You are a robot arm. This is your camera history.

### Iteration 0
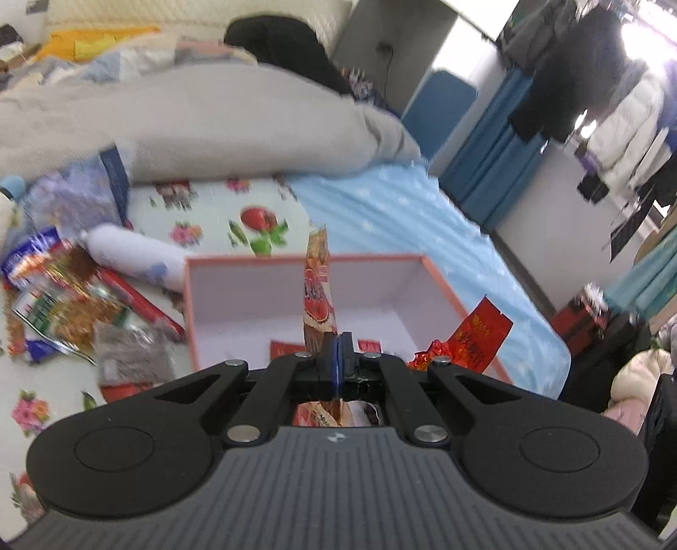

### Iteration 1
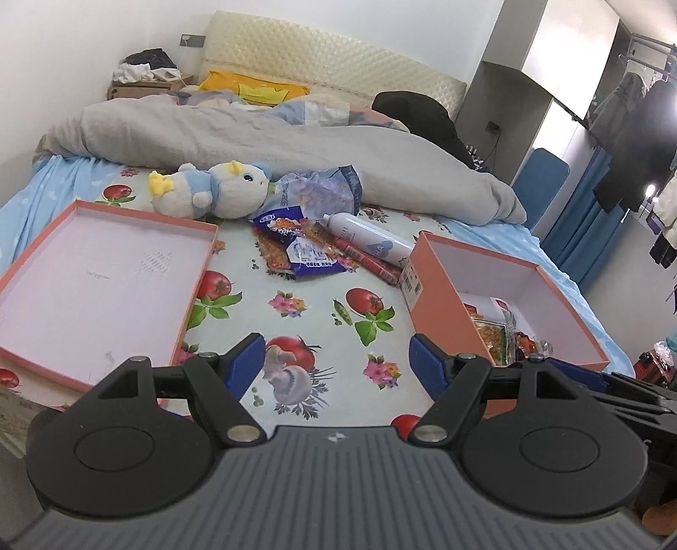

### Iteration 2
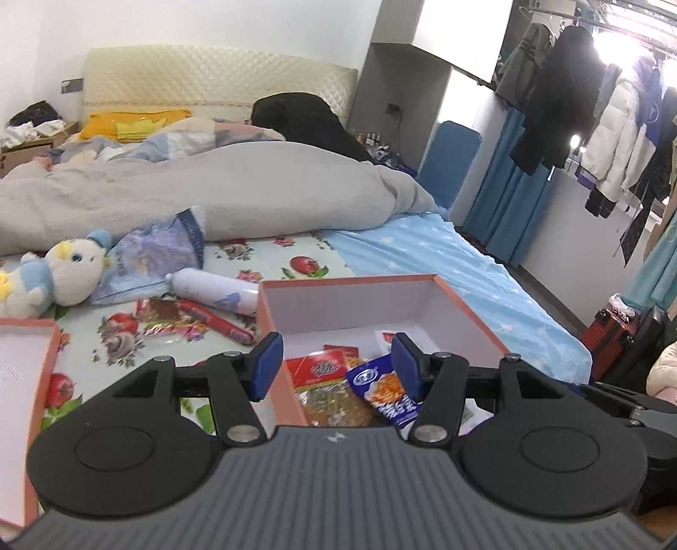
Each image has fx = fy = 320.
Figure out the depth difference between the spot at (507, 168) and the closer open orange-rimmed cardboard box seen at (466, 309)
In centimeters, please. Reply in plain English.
Around 170.5 cm deeper.
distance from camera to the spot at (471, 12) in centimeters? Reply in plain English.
The spot at (471, 12) sits about 142.6 cm away.
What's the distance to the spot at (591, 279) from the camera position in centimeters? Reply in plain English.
Roughly 178.2 cm.
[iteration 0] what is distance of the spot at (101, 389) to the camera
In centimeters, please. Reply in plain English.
I'd estimate 26.4 cm.
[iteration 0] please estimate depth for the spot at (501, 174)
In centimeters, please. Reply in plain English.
Approximately 206.0 cm.
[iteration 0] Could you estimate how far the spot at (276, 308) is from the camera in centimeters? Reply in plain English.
Roughly 41.6 cm.
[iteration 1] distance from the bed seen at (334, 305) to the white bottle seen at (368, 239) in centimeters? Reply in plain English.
Around 18.6 cm.
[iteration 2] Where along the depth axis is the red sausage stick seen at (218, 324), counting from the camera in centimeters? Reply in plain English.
The red sausage stick seen at (218, 324) sits about 50.1 cm away.
